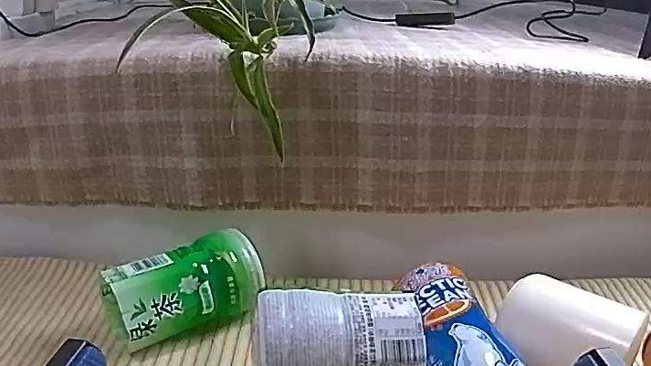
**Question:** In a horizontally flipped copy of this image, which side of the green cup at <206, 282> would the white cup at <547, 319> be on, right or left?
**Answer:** left

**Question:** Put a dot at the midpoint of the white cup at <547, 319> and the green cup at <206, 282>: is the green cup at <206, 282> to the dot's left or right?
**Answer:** left

